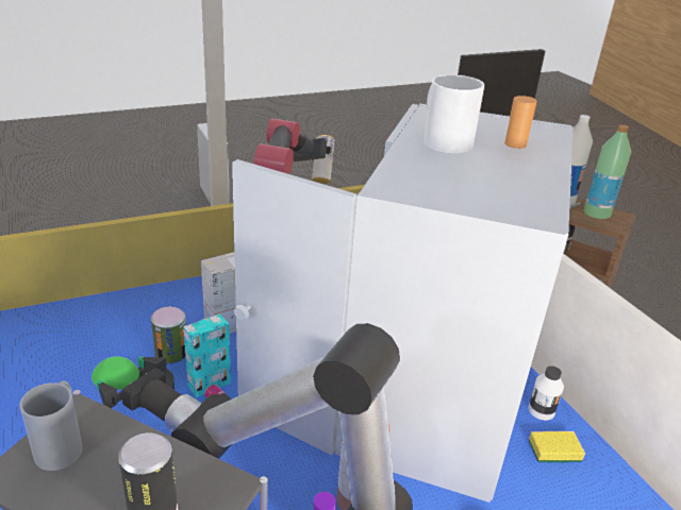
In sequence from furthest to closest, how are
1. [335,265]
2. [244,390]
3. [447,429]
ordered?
[244,390] > [447,429] > [335,265]

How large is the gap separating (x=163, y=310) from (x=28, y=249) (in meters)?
0.385

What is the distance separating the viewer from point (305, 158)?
1.817 meters

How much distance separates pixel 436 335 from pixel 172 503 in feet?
1.536

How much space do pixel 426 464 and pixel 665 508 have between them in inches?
17.10

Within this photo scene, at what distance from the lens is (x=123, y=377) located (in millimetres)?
1149

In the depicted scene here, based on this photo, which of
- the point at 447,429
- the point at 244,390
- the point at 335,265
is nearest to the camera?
the point at 335,265

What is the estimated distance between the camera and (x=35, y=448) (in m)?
0.897

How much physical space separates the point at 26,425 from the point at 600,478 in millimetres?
1015

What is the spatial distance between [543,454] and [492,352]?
0.360 meters

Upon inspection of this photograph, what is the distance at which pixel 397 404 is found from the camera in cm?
114.6

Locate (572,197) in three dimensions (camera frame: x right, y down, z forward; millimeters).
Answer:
(800, -200, 2314)

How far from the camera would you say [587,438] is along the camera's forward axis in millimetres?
1346

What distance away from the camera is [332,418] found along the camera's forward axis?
1.203m

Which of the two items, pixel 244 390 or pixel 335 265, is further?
pixel 244 390

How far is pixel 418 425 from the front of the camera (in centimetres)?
115.5

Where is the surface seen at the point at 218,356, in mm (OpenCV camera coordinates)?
(-253, 211, 1342)

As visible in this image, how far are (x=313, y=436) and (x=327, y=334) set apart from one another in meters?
0.257

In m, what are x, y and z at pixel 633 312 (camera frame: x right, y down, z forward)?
(0.559, 0.111, 1.290)

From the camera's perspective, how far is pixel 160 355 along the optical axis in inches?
56.18

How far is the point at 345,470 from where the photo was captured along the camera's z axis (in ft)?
3.605

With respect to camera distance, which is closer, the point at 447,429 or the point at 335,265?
the point at 335,265
